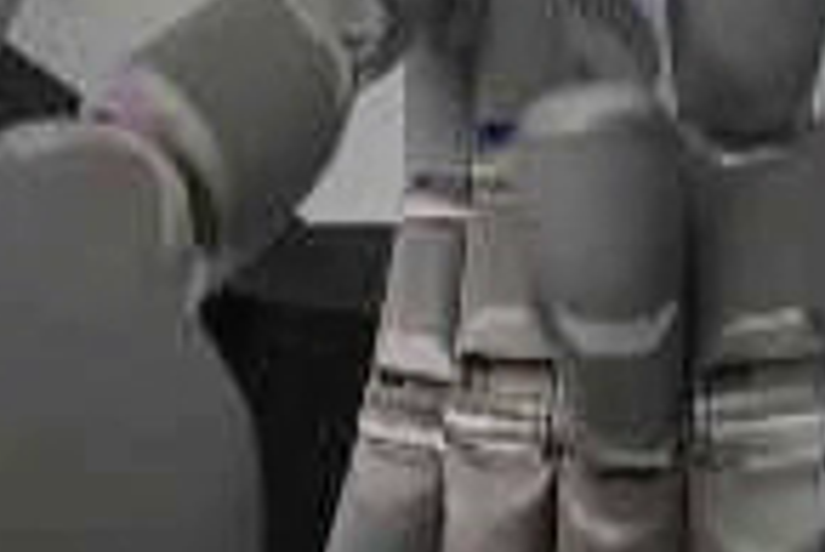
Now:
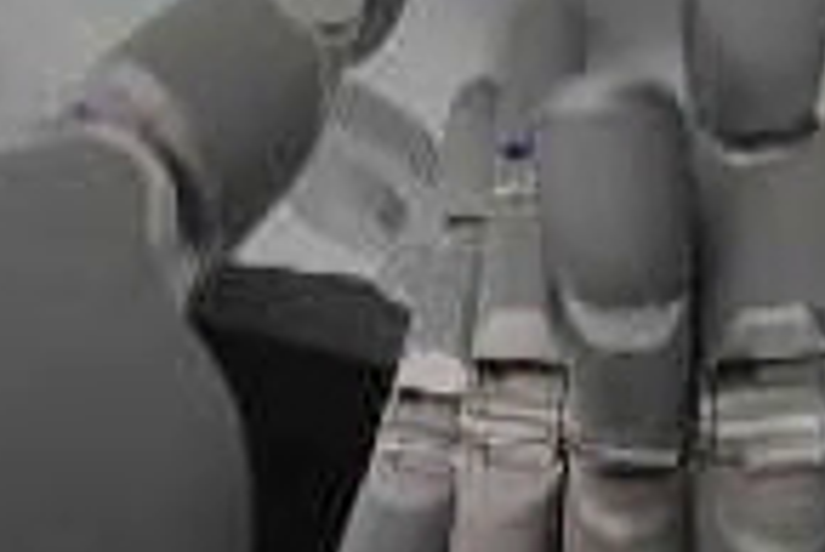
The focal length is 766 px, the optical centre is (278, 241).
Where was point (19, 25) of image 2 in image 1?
out of view
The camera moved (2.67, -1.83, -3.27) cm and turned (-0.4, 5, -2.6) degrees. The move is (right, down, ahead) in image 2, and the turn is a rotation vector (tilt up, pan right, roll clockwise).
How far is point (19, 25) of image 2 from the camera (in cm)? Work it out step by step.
Match in image 1: out of view, so can't triangulate
Depth by eye ~ 24.5 cm
